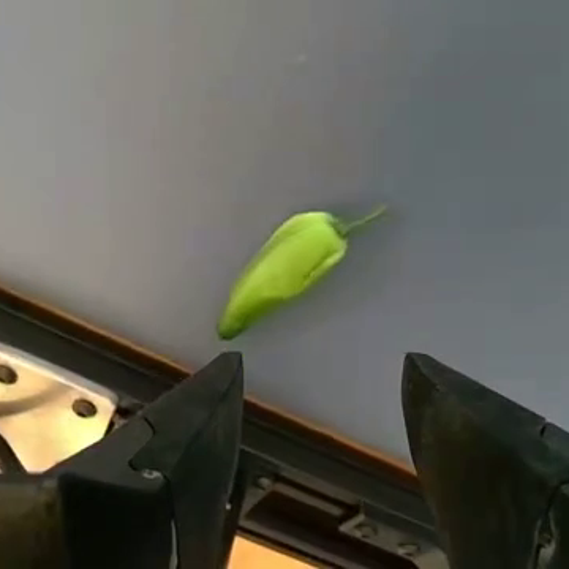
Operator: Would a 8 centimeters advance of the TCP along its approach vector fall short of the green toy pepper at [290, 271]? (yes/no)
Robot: no
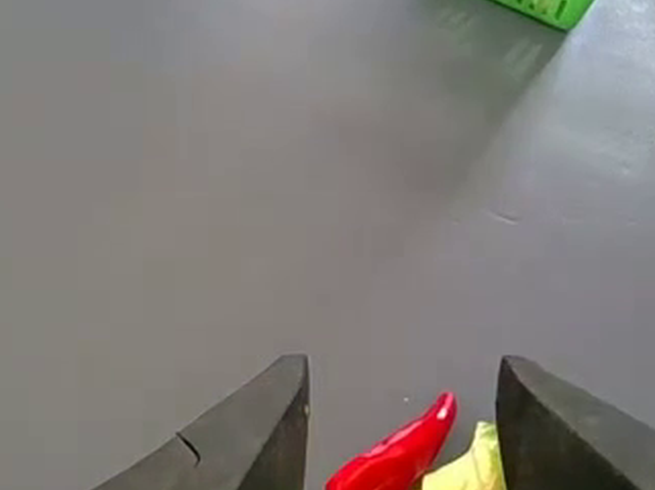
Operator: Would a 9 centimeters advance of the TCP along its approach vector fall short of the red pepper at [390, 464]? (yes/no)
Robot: no
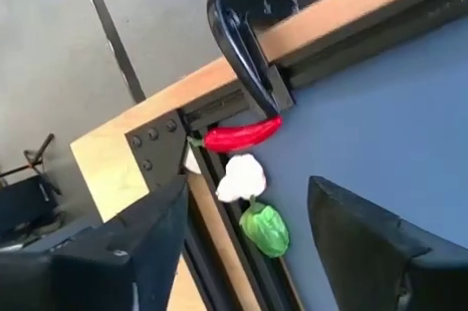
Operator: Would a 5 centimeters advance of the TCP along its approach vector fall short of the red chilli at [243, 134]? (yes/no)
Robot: yes
